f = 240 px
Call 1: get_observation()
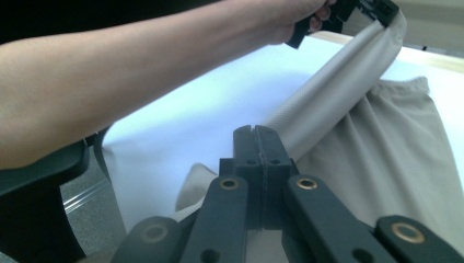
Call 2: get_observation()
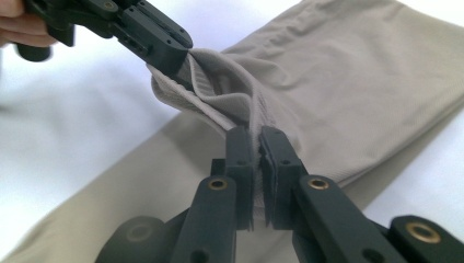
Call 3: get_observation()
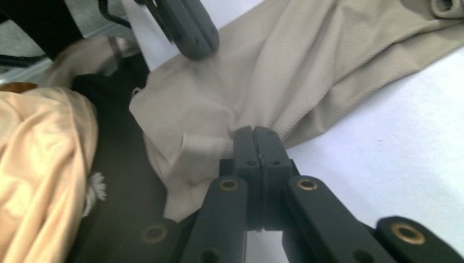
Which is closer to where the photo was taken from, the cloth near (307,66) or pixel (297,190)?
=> pixel (297,190)
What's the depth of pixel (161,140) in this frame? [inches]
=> 5.2
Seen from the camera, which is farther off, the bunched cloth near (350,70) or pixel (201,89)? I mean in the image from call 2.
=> bunched cloth near (350,70)
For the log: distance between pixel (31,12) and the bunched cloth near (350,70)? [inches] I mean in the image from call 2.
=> 9.6
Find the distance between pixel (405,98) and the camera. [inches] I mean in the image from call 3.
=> 5.8
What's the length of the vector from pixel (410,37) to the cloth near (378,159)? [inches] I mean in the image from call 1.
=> 56.0
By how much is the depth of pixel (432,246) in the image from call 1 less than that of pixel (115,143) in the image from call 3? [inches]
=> 7.4
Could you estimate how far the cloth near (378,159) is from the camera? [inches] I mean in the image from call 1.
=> 10.3
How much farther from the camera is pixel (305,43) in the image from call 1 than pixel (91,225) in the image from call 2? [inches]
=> 13.8
